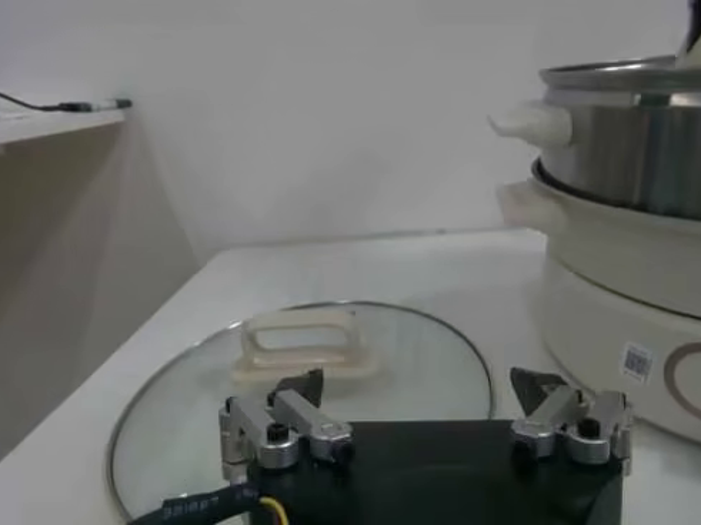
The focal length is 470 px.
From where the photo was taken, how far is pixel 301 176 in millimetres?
663

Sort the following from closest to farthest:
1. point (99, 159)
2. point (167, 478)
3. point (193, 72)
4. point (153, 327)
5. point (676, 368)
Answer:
point (676, 368)
point (167, 478)
point (153, 327)
point (193, 72)
point (99, 159)

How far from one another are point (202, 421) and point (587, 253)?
300 millimetres

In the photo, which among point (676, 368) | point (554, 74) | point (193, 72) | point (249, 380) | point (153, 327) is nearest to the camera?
point (676, 368)

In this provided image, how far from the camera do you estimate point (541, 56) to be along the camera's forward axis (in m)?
0.560

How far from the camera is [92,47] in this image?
630 millimetres

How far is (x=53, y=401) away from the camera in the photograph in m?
0.870

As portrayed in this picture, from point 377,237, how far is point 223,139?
25.0cm

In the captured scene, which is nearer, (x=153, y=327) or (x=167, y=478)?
(x=167, y=478)

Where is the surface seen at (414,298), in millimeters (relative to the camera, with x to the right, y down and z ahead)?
(69, 39, 499)

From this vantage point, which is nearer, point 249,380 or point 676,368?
point 676,368

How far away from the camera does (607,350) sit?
0.289 metres

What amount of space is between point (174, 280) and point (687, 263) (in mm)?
685

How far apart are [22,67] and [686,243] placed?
77.6 centimetres

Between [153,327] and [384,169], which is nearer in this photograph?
[153,327]

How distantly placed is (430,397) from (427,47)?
433mm

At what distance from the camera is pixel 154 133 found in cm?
66.5

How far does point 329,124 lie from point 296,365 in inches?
14.82

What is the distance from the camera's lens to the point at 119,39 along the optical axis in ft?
2.040

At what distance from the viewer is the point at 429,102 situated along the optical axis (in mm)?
600

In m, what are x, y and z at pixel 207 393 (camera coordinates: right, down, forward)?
(-0.116, 0.106, 0.393)

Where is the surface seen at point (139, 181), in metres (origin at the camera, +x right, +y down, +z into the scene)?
(-0.298, -0.114, 0.694)

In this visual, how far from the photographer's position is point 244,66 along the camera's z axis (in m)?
0.614
